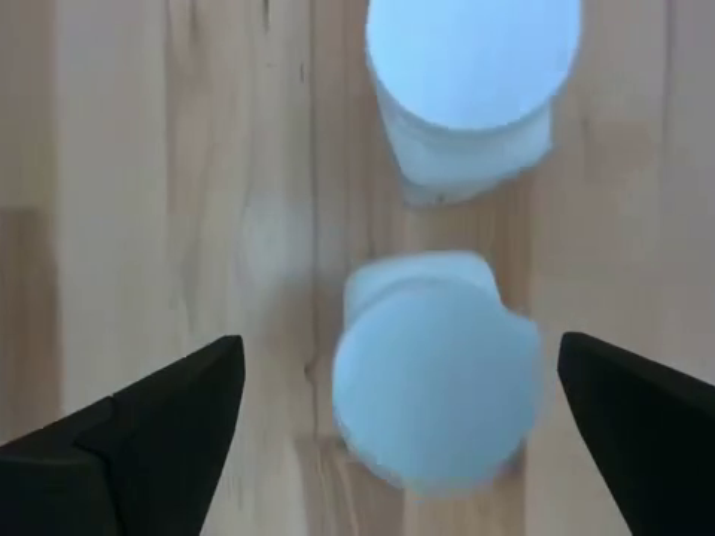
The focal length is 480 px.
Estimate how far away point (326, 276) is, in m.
0.171
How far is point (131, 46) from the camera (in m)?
0.173
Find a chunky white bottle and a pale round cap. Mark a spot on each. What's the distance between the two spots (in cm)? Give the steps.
Chunky white bottle: pixel (437, 372), depth ≈ 8.4 cm
Pale round cap: pixel (469, 57), depth ≈ 8.4 cm
Gap in the image plane ≈ 5.6 cm
Depth gap = 8.4 - 8.4 = 0.0 cm
Total distance = sqrt(gap in the image plane^2 + depth gap^2) = sqrt(5.6^2 + 0.0^2) = 5.6 cm
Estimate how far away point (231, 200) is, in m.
0.172
